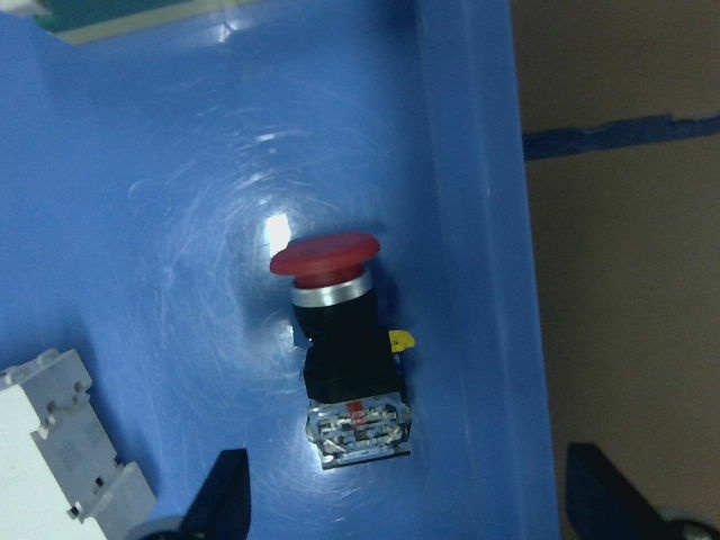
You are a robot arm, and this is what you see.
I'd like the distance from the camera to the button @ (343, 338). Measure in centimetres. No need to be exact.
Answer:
18 centimetres
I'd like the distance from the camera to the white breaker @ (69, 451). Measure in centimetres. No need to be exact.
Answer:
19 centimetres
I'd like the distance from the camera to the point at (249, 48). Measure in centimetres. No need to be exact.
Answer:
19 centimetres
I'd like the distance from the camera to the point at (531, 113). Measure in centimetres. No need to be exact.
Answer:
19 centimetres
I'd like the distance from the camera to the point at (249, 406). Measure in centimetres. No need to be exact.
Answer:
21 centimetres
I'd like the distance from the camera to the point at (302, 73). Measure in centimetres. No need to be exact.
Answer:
19 centimetres
